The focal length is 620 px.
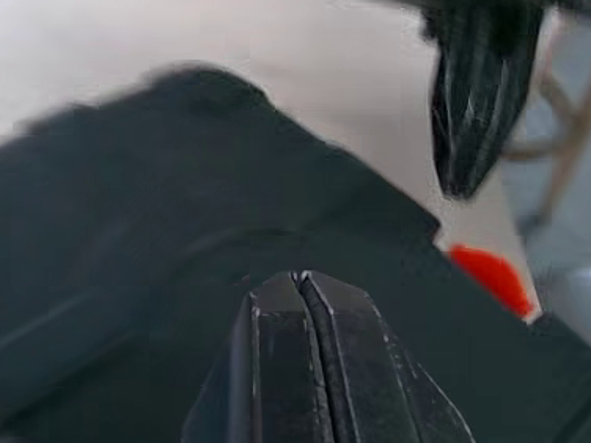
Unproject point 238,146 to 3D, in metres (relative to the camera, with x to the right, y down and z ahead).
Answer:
(-0.018, -0.022, 0.191)

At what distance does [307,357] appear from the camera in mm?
68

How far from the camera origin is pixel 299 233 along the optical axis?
168 millimetres

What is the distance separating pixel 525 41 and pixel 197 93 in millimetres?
110

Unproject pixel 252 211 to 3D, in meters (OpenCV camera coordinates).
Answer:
(-0.012, -0.003, 0.172)

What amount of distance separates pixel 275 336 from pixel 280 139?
133mm

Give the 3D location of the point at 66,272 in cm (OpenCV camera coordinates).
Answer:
(-5.6, 1.2, 14.8)

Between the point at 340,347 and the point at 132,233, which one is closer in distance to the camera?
the point at 340,347

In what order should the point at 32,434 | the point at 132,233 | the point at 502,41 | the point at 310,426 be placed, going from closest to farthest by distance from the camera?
the point at 310,426 < the point at 32,434 < the point at 132,233 < the point at 502,41

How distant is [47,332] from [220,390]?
8.4 cm

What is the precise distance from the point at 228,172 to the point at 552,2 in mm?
125

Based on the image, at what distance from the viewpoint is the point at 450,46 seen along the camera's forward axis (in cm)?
22.2

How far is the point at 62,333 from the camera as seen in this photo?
134mm

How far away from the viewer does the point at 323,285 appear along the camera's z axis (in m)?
0.081

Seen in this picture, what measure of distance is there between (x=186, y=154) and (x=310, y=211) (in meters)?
0.041

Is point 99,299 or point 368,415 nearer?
point 368,415

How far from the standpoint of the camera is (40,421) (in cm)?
12.0

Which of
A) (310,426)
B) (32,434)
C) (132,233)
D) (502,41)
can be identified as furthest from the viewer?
(502,41)

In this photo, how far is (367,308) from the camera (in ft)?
0.252

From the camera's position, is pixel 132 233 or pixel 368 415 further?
pixel 132 233

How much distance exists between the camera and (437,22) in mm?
230

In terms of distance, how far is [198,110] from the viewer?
19.5cm
